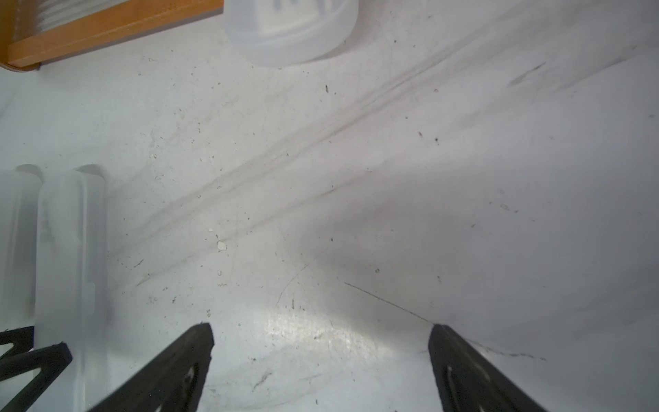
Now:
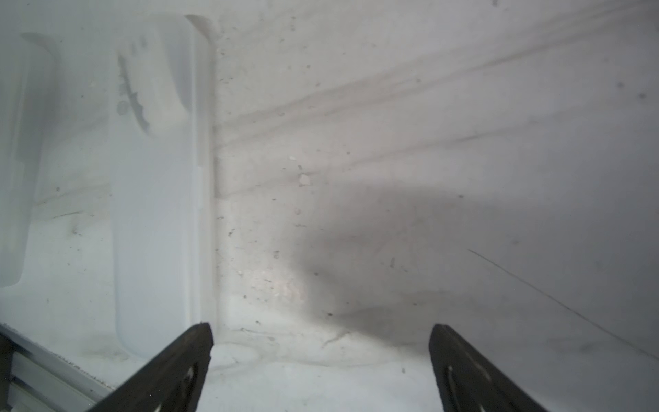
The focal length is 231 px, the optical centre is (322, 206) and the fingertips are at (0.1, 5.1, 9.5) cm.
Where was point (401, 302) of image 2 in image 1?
[305, 338]
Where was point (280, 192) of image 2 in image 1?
[205, 259]
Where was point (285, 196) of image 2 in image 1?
[209, 262]
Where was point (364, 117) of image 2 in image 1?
[255, 188]
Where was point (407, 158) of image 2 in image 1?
[289, 215]
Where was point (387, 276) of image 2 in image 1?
[291, 317]
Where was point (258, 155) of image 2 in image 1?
[187, 231]
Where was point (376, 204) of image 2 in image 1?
[273, 256]
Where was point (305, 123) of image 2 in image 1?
[216, 200]
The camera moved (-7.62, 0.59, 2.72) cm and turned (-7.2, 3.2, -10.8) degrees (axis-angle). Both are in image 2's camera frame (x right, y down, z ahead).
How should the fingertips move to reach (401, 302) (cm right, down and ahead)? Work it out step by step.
Same point in image 1: (305, 338)
Lens distortion: small
Without the rotation = (305, 338) rotated by (7.2, -3.2, 10.8) degrees = (273, 297)
Shift in x = 273 - 401 = -128 px
Pixels from centre = 273 - 322 = -49 px
Depth = (focal length * move right - pixels from centre * move ahead) / shift = (231 * (-7.62) - (-49) * 2.72) / (-128) = (-1760.22 - (-133.28)) / (-128) = -1626.94 / (-128) = 12.7 cm
Right of the camera: about 4.3 cm
Down from the camera: about 4.9 cm
From the fingertips = (right, down, depth) - fingertips = (4.3, 4.9, 12.7) - (0.1, 5.1, 9.5) = (4.2, -0.2, 3.2) cm
Between the fingers? no
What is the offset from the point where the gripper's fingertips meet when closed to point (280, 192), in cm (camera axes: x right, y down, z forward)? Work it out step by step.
Same point in image 1: (205, 259)
Lens distortion: small
Without the rotation = (205, 259) rotated by (7.2, -3.2, 10.8) degrees = (185, 206)
Shift in x = 185 - 280 = -95 px
Pixels from centre = 185 - 322 = -137 px
Depth = (focal length * move right - pixels from centre * move ahead) / shift = (231 * (-7.62) - (-137) * 2.72) / (-95) = (-1760.22 - (-372.64)) / (-95) = -1387.58 / (-95) = 14.6 cm
Right of the camera = (x - centre x) * depth / focal length = (280 - 322) * 14.6 / 231 = -2.7 cm
Down from the camera = (y - centre y) * depth / focal length = (192 - 206) * 14.6 / 231 = -0.9 cm
From the fingertips = (right, down, depth) - fingertips = (-2.7, -0.9, 14.6) - (0.1, 5.1, 9.5) = (-2.8, -6.0, 5.1) cm
Between the fingers? no
